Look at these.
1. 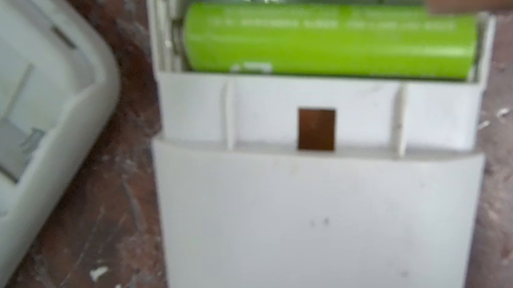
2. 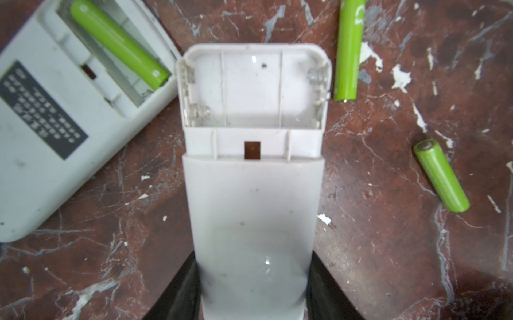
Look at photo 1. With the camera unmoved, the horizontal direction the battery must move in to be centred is left.
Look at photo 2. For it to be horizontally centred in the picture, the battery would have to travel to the left.
